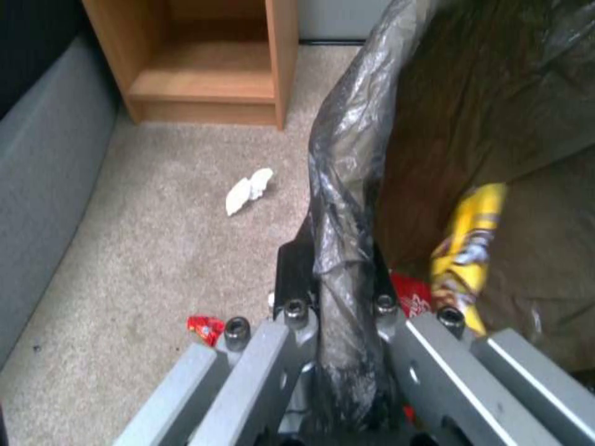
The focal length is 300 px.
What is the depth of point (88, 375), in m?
0.49
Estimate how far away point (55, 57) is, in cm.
54.3
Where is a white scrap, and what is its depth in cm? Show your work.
Location: (248, 189)
Endpoints: (226, 203), (272, 175)
Span in the image = sqrt((272 - 226)**2 + (203 - 175)**2) = 54 px
True span ~ 11.0 cm
Depth = focal length * true span / span in the image = 300 * 11.0 / 54 = 61.1 cm
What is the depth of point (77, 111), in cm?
61.2
